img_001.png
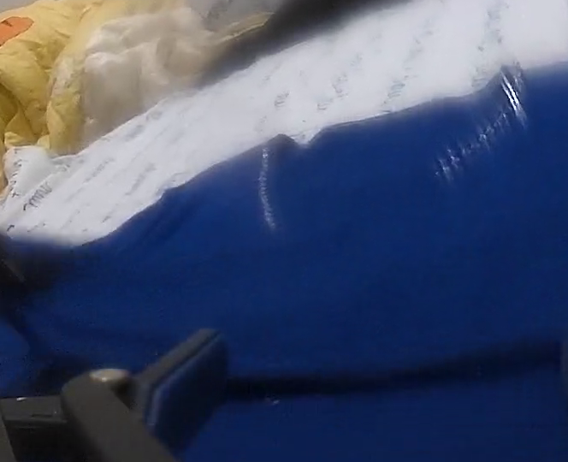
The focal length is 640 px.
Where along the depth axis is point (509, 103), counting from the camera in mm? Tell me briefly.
Depth: 323 millimetres.

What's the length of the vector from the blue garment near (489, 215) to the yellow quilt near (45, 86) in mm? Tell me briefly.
I get 936 millimetres.

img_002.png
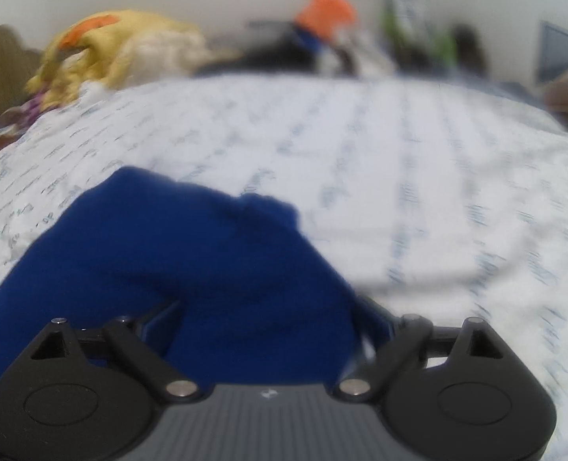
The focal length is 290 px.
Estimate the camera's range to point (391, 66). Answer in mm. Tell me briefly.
655 millimetres, roughly.

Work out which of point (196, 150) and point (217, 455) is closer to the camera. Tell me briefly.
Looks like point (217, 455).

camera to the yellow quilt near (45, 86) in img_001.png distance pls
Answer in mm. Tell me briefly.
About 1005 millimetres.

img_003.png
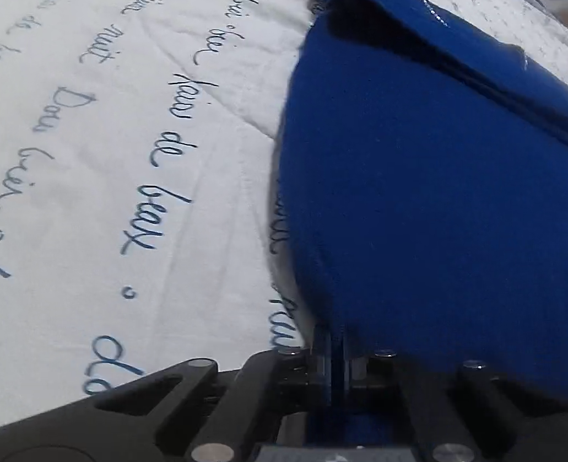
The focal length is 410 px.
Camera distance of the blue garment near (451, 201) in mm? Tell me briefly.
I'd estimate 223 millimetres.

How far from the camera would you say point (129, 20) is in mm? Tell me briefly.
Maybe 239 millimetres.

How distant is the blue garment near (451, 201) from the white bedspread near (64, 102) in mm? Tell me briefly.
I get 221 millimetres.

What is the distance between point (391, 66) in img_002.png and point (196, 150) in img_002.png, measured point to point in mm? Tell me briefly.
Roughly 606 millimetres.

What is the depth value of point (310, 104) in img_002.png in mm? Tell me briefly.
439 millimetres or so.

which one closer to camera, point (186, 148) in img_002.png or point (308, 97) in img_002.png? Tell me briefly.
That would be point (186, 148) in img_002.png.

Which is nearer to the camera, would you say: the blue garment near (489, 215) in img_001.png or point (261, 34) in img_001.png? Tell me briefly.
Going with the blue garment near (489, 215) in img_001.png.

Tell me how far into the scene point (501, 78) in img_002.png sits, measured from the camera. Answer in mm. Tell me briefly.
About 1837 millimetres.

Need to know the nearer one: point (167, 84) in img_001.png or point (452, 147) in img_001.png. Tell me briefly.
Should be point (452, 147) in img_001.png.

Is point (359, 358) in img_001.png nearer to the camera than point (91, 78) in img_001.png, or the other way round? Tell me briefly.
The nearer one is point (359, 358) in img_001.png.

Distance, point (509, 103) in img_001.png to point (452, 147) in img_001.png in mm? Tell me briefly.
Approximately 45 millimetres.

